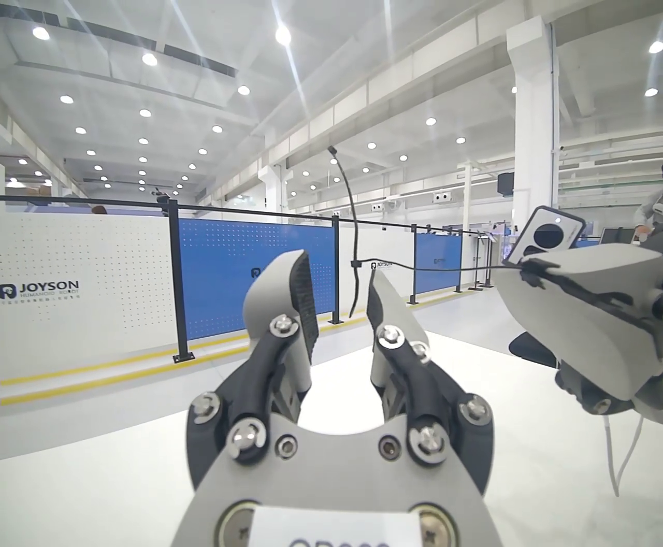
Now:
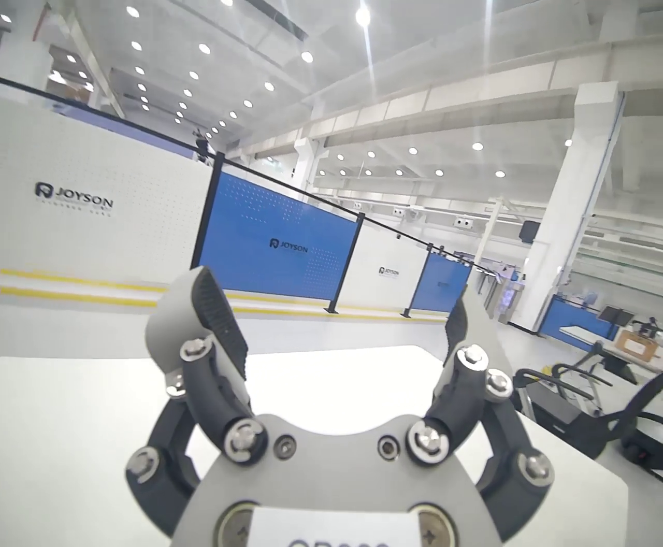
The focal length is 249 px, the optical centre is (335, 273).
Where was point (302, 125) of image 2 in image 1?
[260, 155]
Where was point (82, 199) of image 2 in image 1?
[47, 289]
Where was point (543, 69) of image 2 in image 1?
[467, 28]
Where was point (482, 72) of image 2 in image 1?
[411, 51]
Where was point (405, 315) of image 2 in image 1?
[412, 302]
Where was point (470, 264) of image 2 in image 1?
[460, 233]
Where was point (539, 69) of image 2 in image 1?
[463, 28]
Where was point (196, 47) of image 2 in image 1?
[137, 114]
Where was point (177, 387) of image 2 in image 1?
moved
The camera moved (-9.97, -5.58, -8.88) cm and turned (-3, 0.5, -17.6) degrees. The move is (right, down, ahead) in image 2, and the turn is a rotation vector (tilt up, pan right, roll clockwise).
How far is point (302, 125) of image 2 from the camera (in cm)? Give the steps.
Same point in image 1: (260, 155)
Lens distortion: small
Corrected for the turn = (260, 155) rotated by (3, -0.5, 17.6) degrees = (298, 120)
Parallax in y = 120 - 125 = -5 px, too small to triangulate
Depth by eye ≈ 566.8 cm
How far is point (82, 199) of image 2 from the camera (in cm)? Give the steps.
Same point in image 1: (47, 289)
Lens distortion: too large to triangulate
Depth by eye ≈ 143.4 cm
